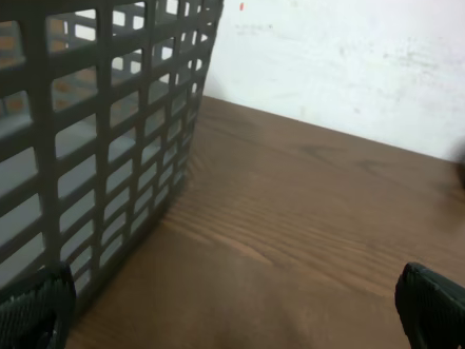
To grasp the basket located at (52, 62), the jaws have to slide left.
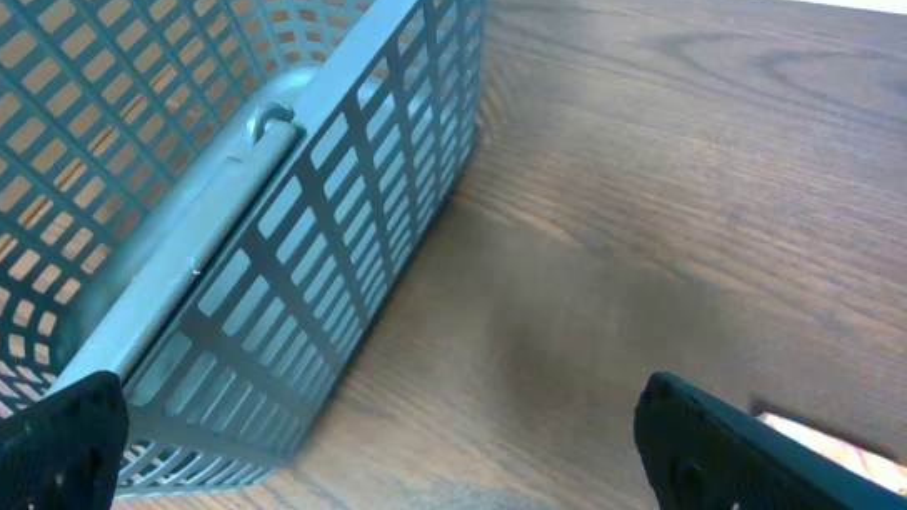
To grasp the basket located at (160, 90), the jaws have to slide left.
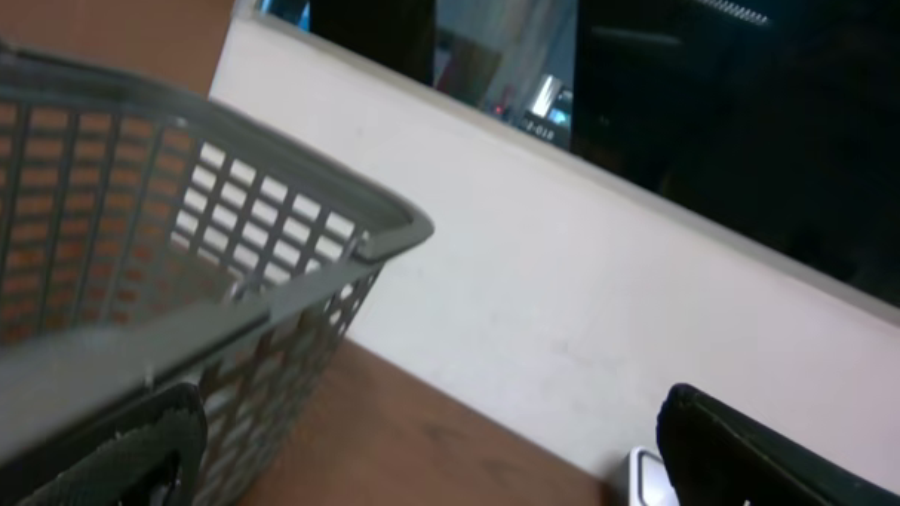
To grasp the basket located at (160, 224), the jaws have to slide left.
